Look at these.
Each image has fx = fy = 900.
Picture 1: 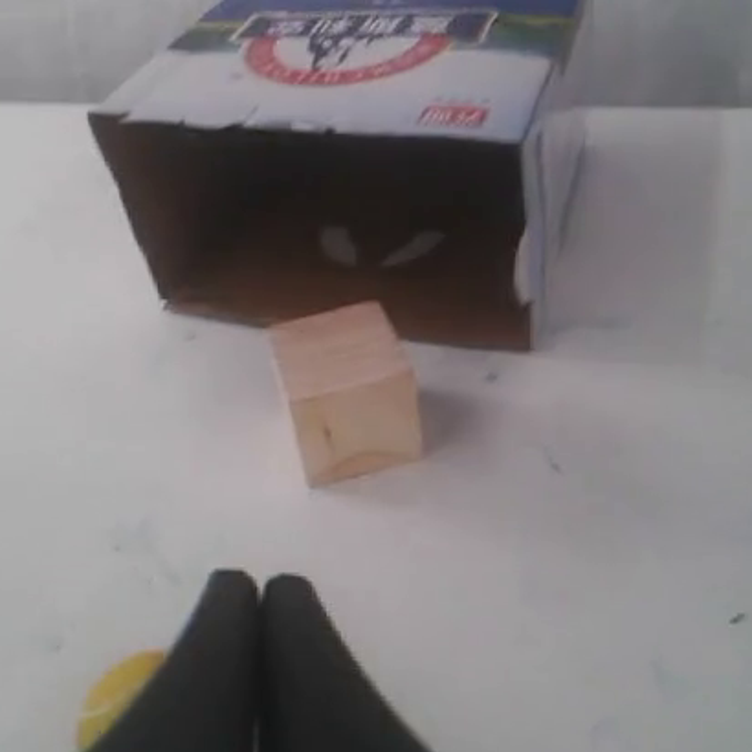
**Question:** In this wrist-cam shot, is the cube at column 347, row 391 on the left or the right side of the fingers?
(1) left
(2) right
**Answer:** 2

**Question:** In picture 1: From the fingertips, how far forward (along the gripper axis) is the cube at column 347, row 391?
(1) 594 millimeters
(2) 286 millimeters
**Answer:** 2

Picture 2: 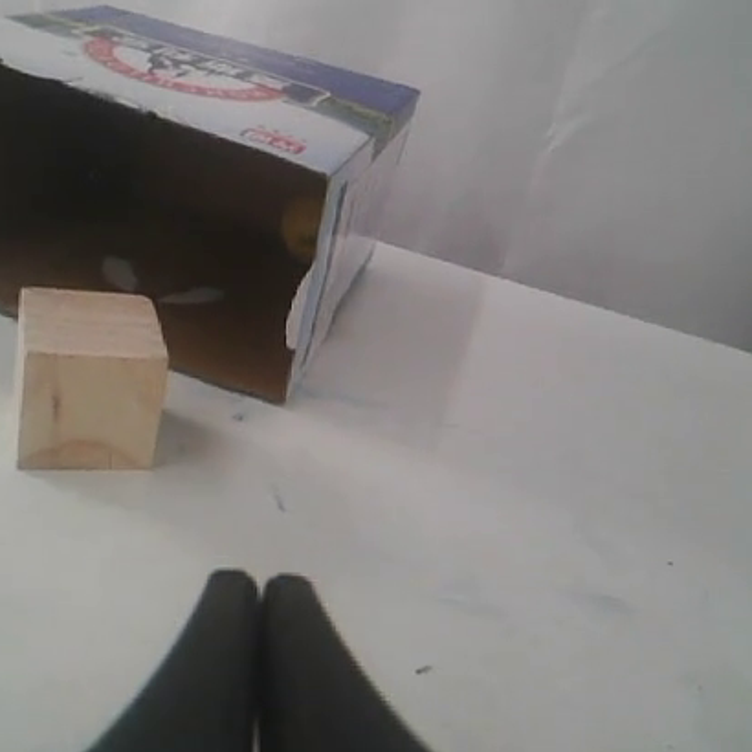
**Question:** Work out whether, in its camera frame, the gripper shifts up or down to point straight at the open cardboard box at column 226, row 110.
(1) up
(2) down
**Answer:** 1

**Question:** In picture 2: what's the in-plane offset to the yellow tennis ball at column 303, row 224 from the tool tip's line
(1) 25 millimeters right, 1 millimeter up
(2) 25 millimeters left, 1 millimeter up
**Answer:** 1

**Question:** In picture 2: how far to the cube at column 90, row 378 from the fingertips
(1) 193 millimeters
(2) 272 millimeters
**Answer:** 2

